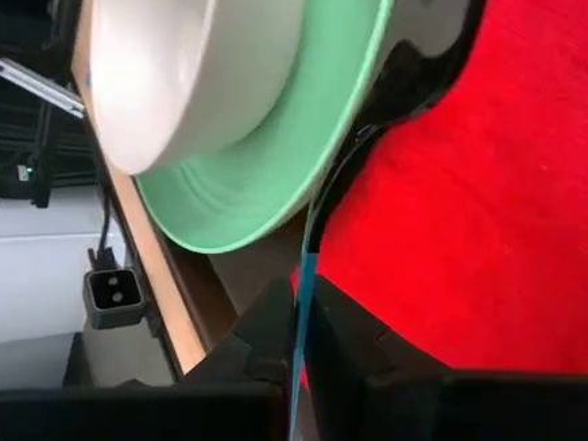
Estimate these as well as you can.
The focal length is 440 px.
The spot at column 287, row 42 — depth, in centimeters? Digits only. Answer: 19.9
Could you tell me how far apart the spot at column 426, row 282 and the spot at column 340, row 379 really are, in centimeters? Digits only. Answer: 11.0
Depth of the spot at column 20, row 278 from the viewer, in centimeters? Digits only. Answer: 296.6
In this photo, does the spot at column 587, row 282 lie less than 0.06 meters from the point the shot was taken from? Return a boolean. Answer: False
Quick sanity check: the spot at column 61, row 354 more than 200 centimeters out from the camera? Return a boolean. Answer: True
